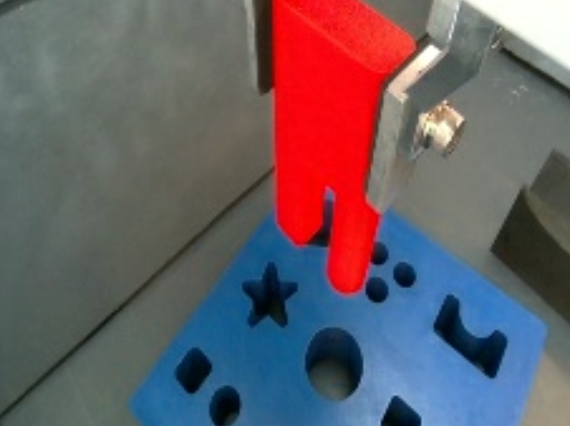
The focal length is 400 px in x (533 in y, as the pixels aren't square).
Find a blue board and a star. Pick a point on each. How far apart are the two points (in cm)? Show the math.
Blue board: at (440, 364), depth ~ 29.4 cm
Star: at (268, 293), depth ~ 35.6 cm
Gap across the image ~ 13.6 cm
Depth gap = 35.6 - 29.4 = 6.2 cm
Total distance = sqrt(gap across the image**2 + depth gap**2) = sqrt(13.6**2 + 6.2**2) = 14.9 cm
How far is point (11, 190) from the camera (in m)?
0.32
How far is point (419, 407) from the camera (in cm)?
28.0
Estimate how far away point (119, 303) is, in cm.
36.7
